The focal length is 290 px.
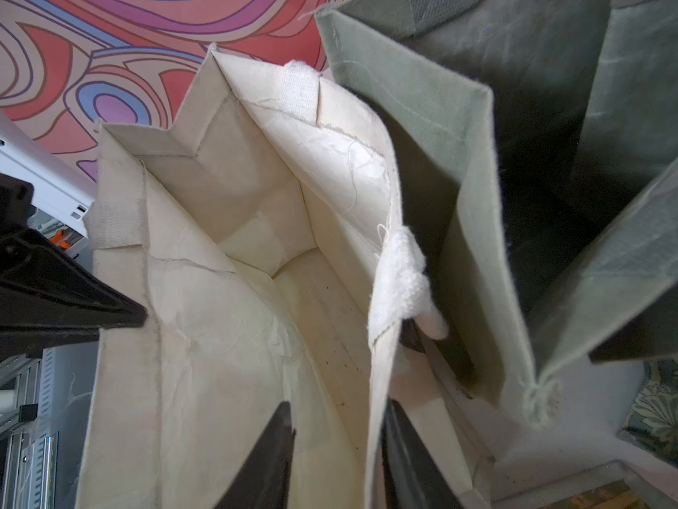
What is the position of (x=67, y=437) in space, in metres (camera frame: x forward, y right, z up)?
(0.524, -0.498, -0.312)

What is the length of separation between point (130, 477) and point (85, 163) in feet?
2.212

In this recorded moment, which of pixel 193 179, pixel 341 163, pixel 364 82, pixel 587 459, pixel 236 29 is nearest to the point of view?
pixel 364 82

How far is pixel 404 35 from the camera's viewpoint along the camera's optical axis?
0.524 feet

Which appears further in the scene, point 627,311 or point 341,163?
point 341,163

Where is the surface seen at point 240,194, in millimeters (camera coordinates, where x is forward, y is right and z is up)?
(283, -97, 55)

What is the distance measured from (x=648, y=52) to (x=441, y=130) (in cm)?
13.8

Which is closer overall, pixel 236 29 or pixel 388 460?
pixel 388 460

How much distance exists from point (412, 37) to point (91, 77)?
0.595 m

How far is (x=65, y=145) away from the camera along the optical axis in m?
0.550

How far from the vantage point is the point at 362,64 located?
0.485ft

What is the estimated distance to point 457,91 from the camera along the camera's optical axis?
105 millimetres

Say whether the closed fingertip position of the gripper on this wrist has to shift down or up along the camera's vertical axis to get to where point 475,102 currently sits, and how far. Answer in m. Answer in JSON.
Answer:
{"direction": "up", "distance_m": 0.101}

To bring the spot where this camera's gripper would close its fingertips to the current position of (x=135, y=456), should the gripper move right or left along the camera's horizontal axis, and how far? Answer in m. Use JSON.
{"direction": "left", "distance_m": 0.104}

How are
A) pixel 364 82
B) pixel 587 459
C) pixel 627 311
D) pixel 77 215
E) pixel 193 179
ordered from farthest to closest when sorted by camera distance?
pixel 77 215 > pixel 587 459 > pixel 193 179 > pixel 364 82 > pixel 627 311

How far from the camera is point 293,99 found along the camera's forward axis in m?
0.181

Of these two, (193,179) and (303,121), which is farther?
(193,179)

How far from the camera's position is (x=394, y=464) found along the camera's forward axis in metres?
0.077

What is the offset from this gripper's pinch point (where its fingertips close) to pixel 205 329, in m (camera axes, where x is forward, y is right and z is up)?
(0.120, -0.102, -0.002)

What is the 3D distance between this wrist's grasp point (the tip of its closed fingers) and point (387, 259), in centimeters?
5.1

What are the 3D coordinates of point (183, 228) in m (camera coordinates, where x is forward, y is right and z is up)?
(0.228, -0.124, 0.019)

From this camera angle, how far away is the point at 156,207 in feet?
0.709

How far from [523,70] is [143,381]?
302 mm

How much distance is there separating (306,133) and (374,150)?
0.060 meters

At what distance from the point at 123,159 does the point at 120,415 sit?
163 millimetres

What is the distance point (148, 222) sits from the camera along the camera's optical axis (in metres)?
0.206

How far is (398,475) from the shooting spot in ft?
0.240
